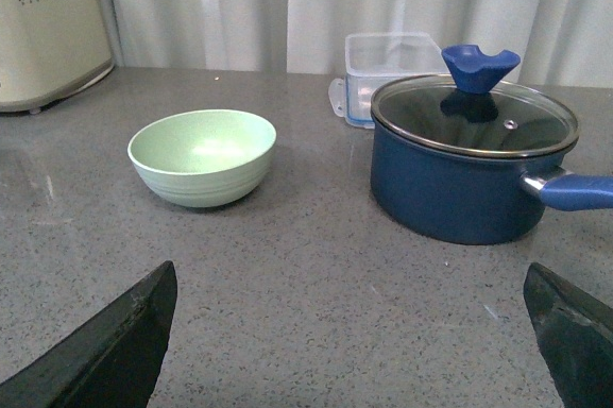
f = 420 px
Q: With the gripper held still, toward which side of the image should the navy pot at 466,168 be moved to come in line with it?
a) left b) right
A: a
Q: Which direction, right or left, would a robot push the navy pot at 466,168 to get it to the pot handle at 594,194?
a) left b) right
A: b
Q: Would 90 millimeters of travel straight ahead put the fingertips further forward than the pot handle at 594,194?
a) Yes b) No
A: b
